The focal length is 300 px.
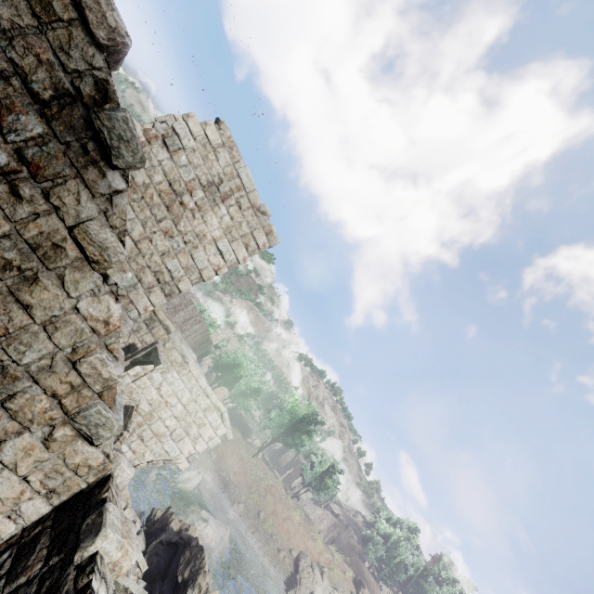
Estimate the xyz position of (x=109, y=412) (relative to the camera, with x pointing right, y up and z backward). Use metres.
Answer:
(-2.99, -1.85, -4.75)

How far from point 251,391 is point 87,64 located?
161 feet

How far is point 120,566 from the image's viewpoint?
4.14 m

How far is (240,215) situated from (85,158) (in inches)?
239

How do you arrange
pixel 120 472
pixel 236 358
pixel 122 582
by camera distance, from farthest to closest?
1. pixel 236 358
2. pixel 122 582
3. pixel 120 472

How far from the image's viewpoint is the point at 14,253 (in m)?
3.73

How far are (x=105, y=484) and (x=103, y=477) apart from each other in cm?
20

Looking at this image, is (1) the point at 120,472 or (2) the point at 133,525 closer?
(2) the point at 133,525

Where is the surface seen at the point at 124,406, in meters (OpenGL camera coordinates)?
(-7.44, -4.75, -12.84)

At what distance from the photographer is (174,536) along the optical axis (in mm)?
11453

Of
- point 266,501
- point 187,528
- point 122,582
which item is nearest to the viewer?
point 122,582

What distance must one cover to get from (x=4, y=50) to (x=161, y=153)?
554 centimetres

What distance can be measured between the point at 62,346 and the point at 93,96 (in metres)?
3.38

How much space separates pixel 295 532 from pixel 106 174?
5150 cm

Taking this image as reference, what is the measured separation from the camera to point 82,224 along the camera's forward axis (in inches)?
157

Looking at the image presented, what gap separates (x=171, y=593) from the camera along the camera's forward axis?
971cm

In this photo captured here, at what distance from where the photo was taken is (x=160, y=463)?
10617mm

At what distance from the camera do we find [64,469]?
15.3 feet

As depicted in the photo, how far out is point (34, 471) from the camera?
4461 mm

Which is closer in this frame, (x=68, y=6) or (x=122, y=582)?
(x=68, y=6)

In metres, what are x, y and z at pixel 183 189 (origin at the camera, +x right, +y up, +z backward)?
(-3.43, 3.23, -8.95)

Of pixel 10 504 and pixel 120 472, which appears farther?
pixel 120 472

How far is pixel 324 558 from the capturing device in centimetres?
4228
